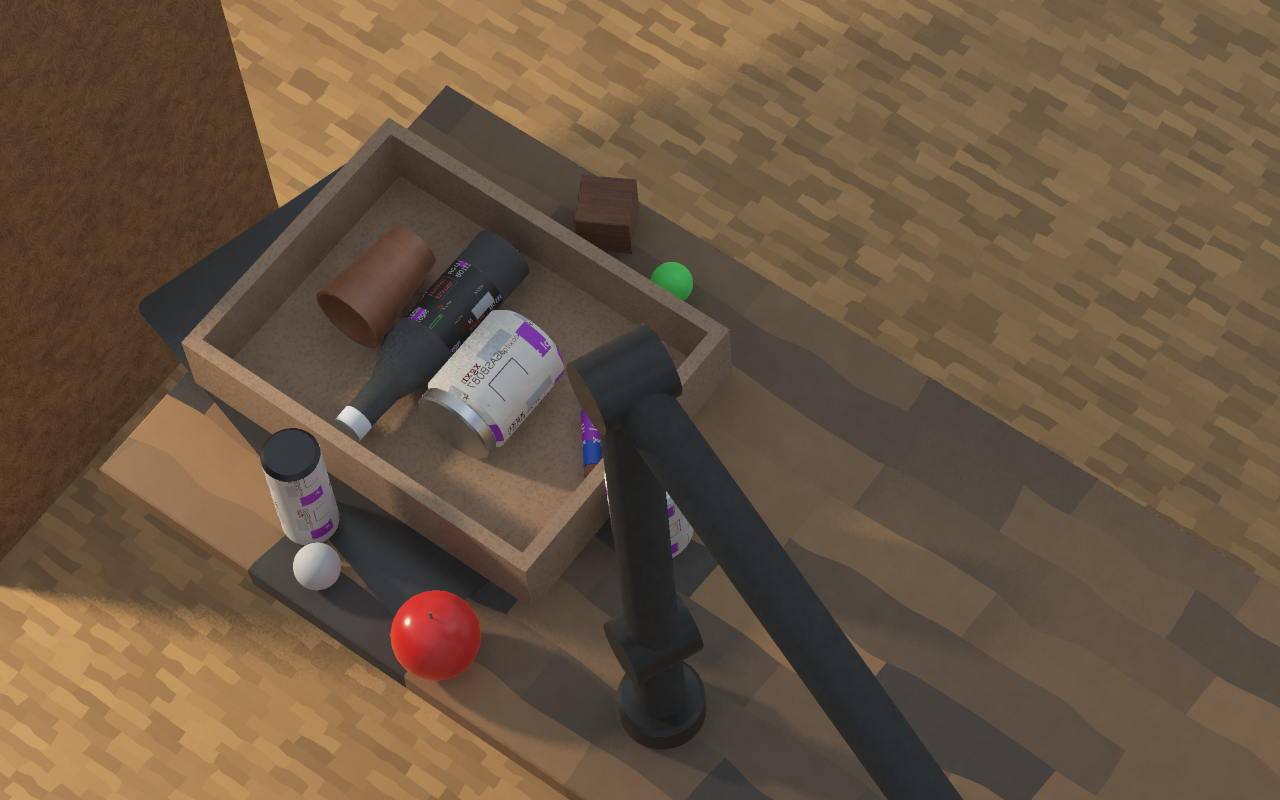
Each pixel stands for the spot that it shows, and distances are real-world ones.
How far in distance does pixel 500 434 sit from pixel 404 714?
69.1 cm

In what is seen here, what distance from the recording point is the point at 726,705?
9.747 feet

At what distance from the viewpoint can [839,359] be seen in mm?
3132

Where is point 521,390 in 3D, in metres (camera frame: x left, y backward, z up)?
(0.107, -3.053, 0.009)

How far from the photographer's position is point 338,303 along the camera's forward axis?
3.166m

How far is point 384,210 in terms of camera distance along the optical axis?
3.235 meters

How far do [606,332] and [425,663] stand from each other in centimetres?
39.1

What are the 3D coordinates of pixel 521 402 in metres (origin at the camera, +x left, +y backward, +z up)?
(0.107, -3.057, -0.002)

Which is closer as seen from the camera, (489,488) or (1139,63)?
(489,488)

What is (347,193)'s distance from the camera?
3181 mm

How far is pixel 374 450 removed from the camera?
3110 mm

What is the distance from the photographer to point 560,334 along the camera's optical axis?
3158mm

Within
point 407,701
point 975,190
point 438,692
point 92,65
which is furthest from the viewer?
point 975,190

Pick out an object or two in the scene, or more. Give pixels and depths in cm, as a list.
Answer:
- cup (377,286): 311.7 cm

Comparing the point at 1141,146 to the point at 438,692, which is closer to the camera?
the point at 438,692

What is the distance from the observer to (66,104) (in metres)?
3.389

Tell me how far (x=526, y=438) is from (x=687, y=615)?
355 millimetres

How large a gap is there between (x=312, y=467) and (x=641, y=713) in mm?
358
